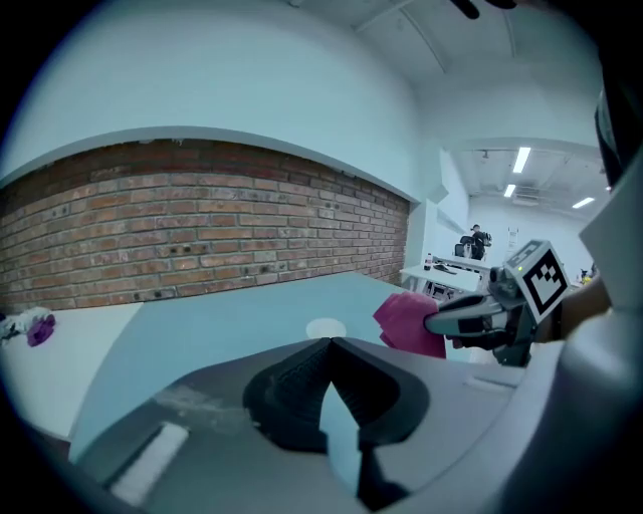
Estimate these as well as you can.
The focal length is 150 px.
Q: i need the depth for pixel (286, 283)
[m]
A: About 0.772 m.
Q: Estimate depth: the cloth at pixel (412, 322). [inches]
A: About 7.7 in.
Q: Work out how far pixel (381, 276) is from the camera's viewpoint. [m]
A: About 1.340 m.
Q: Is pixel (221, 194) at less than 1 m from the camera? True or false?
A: True.
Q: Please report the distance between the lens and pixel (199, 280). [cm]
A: About 54.3 cm.
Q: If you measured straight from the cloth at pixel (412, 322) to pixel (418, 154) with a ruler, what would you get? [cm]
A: About 174.7 cm.
